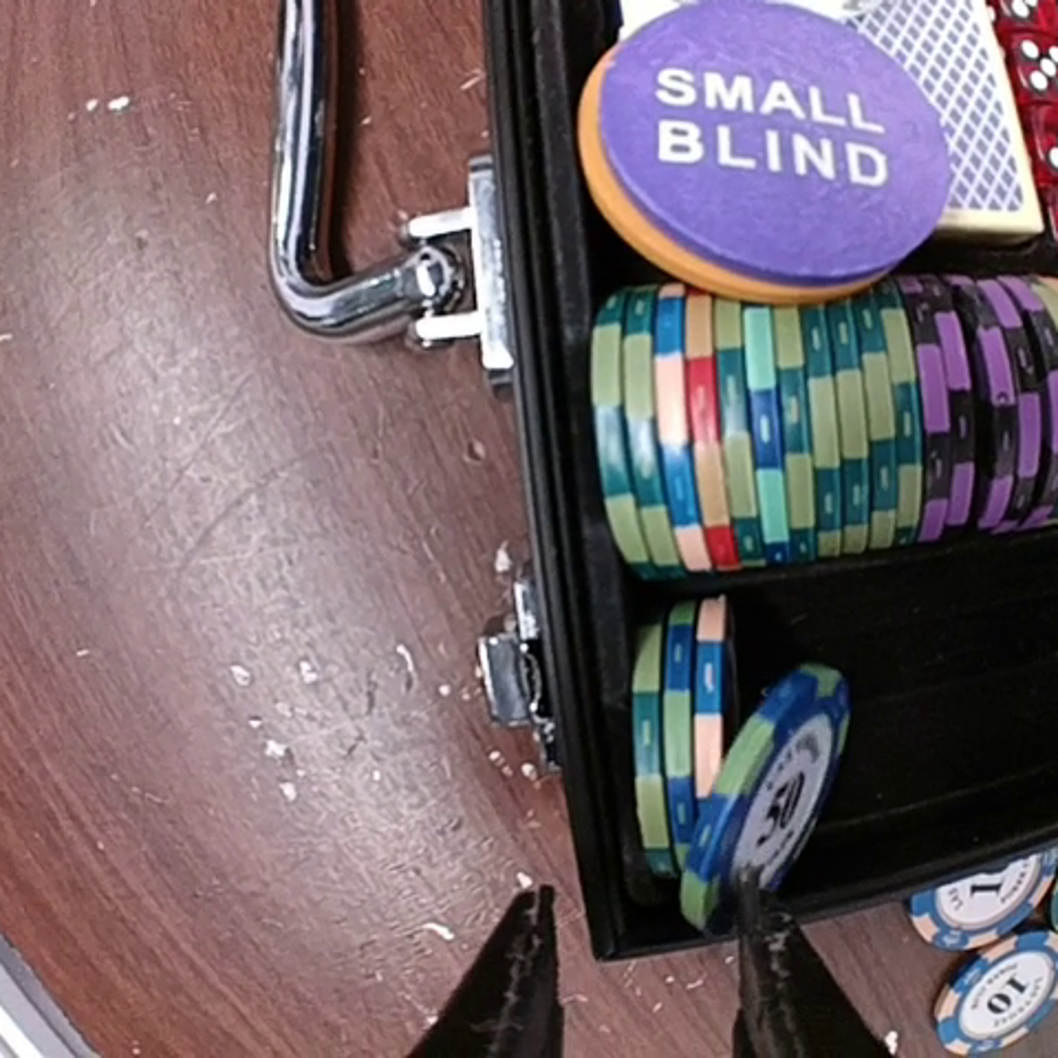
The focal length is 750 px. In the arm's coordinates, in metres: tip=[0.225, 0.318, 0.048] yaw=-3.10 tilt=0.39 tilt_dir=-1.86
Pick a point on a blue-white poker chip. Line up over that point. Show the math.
Blue-white poker chip: at (779, 772)
Where the gripper would land: (641, 903)
Offset right in the image: about 0.017 m
Offset up in the image: about 0.022 m
Image right, in the arm's axes = (cos(yaw), sin(yaw)) = (cos(-3.10), sin(-3.10)) = (-0.999, -0.042)
Image up, in the arm's axes = (-sin(yaw), cos(yaw)) = (0.042, -0.999)
Move = offset right * image right + offset up * image up = 0.017 * (-0.999, -0.042) + 0.022 * (0.042, -0.999) = (-0.016, -0.023) m
Target = tip + move = (0.225, 0.318) + (-0.016, -0.023) = (0.209, 0.295) m
Length of the move = sqrt((-0.016)^2 + (-0.023)^2) = 0.028 m
Already lined up (within 0.02 m)? 0.028 >= 0.02, so no
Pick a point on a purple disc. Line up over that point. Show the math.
Purple disc: at (768, 137)
Where the gripper would land: (641, 903)
Offset right in the image: about 0.016 m
Offset up in the image: about 0.101 m
Image right, in the arm's axes = (cos(yaw), sin(yaw)) = (cos(-3.10), sin(-3.10)) = (-0.999, -0.042)
Image up, in the arm's axes = (-sin(yaw), cos(yaw)) = (0.042, -0.999)
Move = offset right * image right + offset up * image up = 0.016 * (-0.999, -0.042) + 0.101 * (0.042, -0.999) = (-0.012, -0.102) m
Target = tip + move = (0.225, 0.318) + (-0.012, -0.102) = (0.213, 0.216) m
Length of the move = sqrt((-0.012)^2 + (-0.102)^2) = 0.103 m
Already lined up (within 0.02 m)? 0.103 >= 0.02, so no
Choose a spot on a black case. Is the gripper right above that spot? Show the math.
Black case: at (1052, 677)
Where the gripper would land: (641, 903)
Offset right in the image: about 0.086 m
Offset up in the image: about 0.020 m
Image right, in the arm's axes = (cos(yaw), sin(yaw)) = (cos(-3.10), sin(-3.10)) = (-0.999, -0.042)
Image up, in the arm's axes = (-sin(yaw), cos(yaw)) = (0.042, -0.999)
Move = offset right * image right + offset up * image up = 0.086 * (-0.999, -0.042) + 0.020 * (0.042, -0.999) = (-0.085, -0.024) m
Target = tip + move = (0.225, 0.318) + (-0.085, -0.024) = (0.140, 0.294) m
Length of the move = sqrt((-0.085)^2 + (-0.024)^2) = 0.088 m
Lined up (within 0.02 m)? 0.088 >= 0.02, so no
